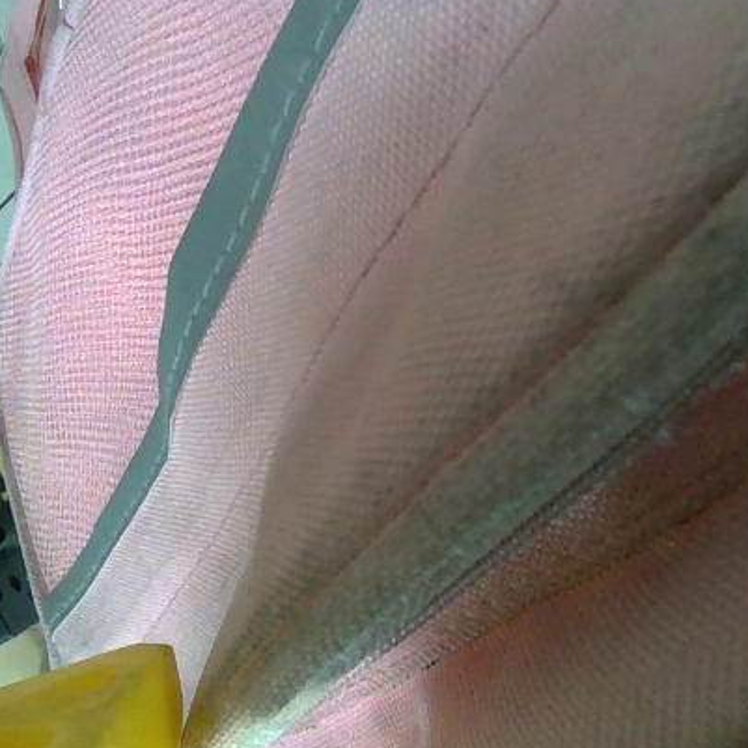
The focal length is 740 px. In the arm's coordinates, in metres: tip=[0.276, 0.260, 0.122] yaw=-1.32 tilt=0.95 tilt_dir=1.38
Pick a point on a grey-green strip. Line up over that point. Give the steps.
Grey-green strip: pixel (228, 217)
Going straight down, the gripper lands at: (370, 679)
Gap right in the picture ≈ -0.039 m
Gap up in the picture ≈ 0.063 m
Picture right, in the arm's axes = (cos(yaw), sin(yaw)) = (cos(-1.32), sin(-1.32)) = (0.248, -0.969)
Picture up, in the arm's axes = (-sin(yaw), cos(yaw)) = (0.969, 0.248)
Move = gap right * picture right + gap up * picture up = -0.039 * (0.248, -0.969) + 0.063 * (0.969, 0.248) = (0.051, 0.053) m
Goal = tip + move = (0.276, 0.260) + (0.051, 0.053) = (0.327, 0.313) m
Length of the move = sqrt(0.051^2 + 0.053^2) = 0.074 m
Lined up before moving (within 0.02 m)? 0.074 >= 0.02, so no
